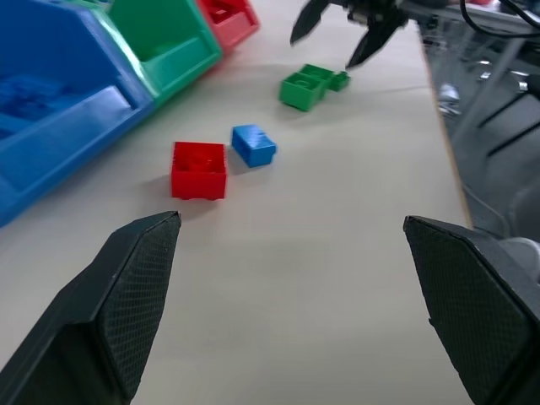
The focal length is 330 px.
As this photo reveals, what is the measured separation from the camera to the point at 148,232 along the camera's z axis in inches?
3.06

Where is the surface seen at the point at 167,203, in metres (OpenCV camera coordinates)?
(-0.059, 0.000, 0.193)

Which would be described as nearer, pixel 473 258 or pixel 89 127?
pixel 473 258

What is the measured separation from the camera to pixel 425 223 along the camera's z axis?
92 millimetres

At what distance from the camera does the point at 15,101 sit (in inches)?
8.18

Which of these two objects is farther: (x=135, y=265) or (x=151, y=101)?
(x=151, y=101)

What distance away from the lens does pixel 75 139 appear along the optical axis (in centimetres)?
16.5

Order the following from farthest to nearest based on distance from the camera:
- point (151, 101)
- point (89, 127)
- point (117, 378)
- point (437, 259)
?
1. point (151, 101)
2. point (89, 127)
3. point (437, 259)
4. point (117, 378)

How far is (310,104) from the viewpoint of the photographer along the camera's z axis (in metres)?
0.300

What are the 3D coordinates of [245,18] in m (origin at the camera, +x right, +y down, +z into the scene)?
(-0.026, -0.198, 0.354)

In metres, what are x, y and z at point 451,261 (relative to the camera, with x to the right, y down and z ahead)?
(0.042, 0.014, 0.077)

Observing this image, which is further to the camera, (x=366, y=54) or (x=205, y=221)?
(x=366, y=54)

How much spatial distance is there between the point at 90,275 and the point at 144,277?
0.012 metres

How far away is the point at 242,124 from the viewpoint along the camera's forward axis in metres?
0.271

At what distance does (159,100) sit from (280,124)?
0.104 m

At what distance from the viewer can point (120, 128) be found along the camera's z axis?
18.9 centimetres

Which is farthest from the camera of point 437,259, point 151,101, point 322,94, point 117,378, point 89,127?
point 322,94

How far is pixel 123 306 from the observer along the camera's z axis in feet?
0.209

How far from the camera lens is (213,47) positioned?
0.286 meters

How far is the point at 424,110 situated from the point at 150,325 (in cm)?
35.4

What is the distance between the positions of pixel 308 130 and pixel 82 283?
0.800ft

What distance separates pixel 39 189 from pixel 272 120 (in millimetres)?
186

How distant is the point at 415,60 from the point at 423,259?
0.462 meters
